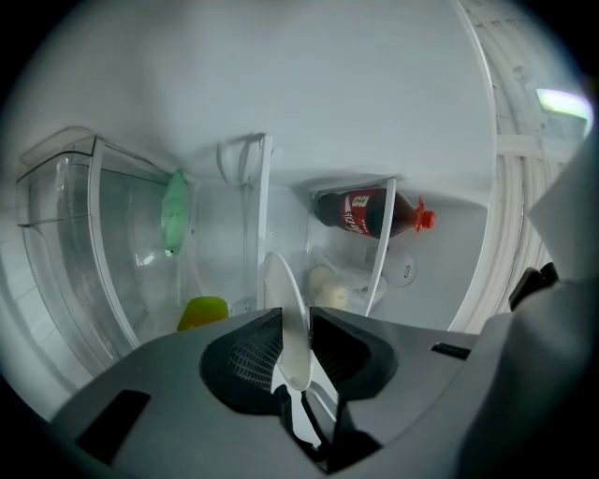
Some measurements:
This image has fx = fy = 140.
Could you estimate how far the cola bottle at (x=370, y=210) is from the camera?
(A) 6cm (B) 3cm (C) 24cm (D) 12cm
C

Find the distance between the spot at pixel (x=278, y=158) and the camera.
(A) 27cm (B) 12cm (C) 18cm (D) 41cm
C

In this image, is the spot at pixel (x=292, y=234) over 70cm away from the camera?
(A) No (B) Yes
A

Estimate depth: the spot at pixel (x=373, y=143).
(A) 31cm (B) 51cm (C) 18cm (D) 11cm
D

The cola bottle at (x=370, y=210) and the spot at pixel (x=373, y=143): distance?
(A) 15cm (B) 24cm (C) 37cm (D) 58cm
A

how far the spot at pixel (x=219, y=270) from the spot at pixel (x=368, y=227)
(A) 40cm (B) 19cm
A

How far does the spot at pixel (x=368, y=227) lie from the point of view of this shot?
(A) 124cm (B) 12cm (C) 57cm (D) 26cm
D

Could you estimate how far the spot at pixel (x=219, y=270) is from the camera?
(A) 37cm (B) 100cm (C) 61cm (D) 164cm
A

